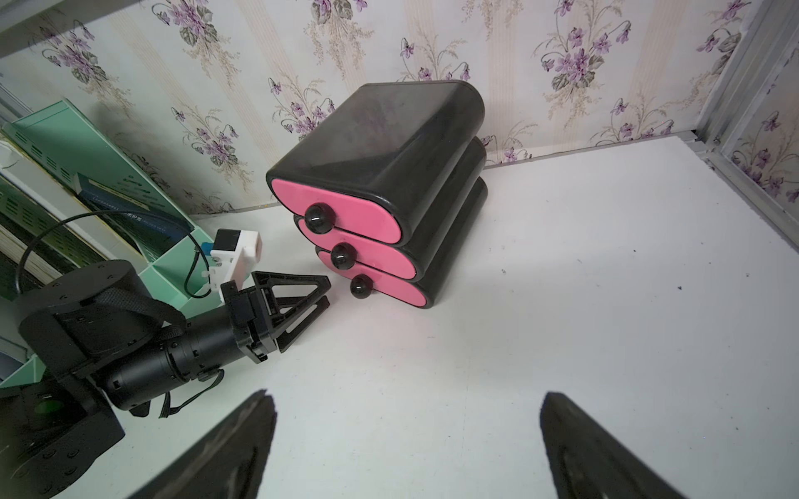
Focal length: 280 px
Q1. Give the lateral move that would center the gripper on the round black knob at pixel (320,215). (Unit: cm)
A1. The arm's lateral step to align the jaws with the round black knob at pixel (320,215) is 8.2 cm left.

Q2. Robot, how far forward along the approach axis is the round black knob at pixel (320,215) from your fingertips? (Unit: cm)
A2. Depth-wise, along the approach, the round black knob at pixel (320,215) lies in front of the fingers by 19.8 cm.

